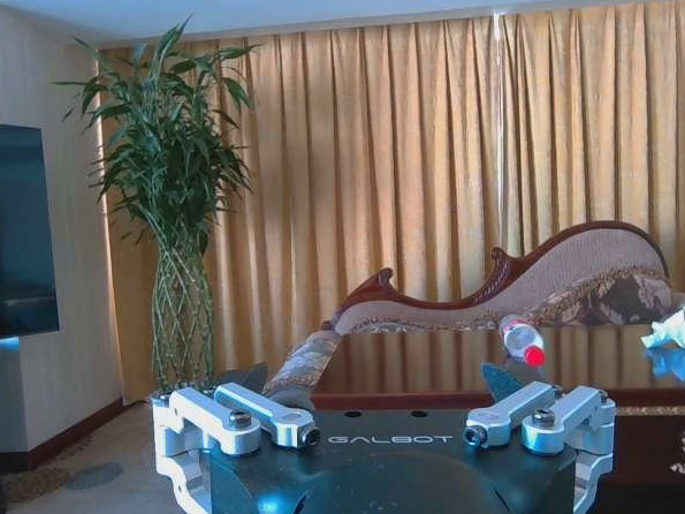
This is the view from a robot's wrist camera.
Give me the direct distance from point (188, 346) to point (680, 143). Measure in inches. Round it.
120
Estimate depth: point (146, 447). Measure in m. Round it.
2.37
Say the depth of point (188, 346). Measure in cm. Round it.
224
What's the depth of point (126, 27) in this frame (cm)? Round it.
257
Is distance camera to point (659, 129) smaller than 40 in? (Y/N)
N.
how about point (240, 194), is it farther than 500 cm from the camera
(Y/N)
N.
